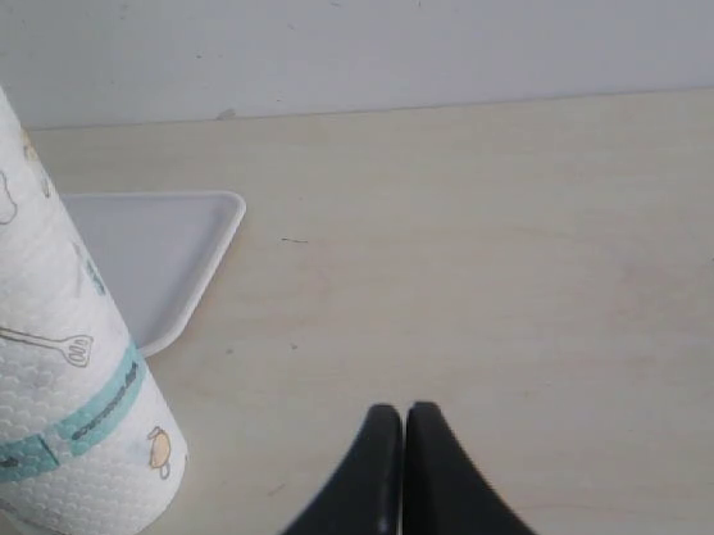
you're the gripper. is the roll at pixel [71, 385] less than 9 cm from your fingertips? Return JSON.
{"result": false}
